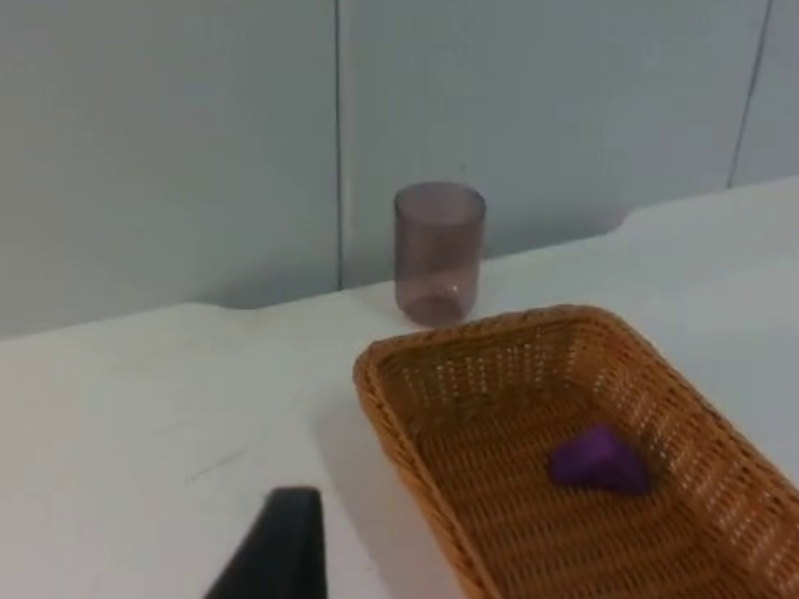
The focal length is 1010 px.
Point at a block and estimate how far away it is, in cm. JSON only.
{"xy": [599, 462], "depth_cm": 62.0}
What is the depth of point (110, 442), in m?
0.671
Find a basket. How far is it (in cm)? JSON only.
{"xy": [387, 412], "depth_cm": 61.0}
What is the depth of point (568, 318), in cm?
68.9
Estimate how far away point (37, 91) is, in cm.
71.0
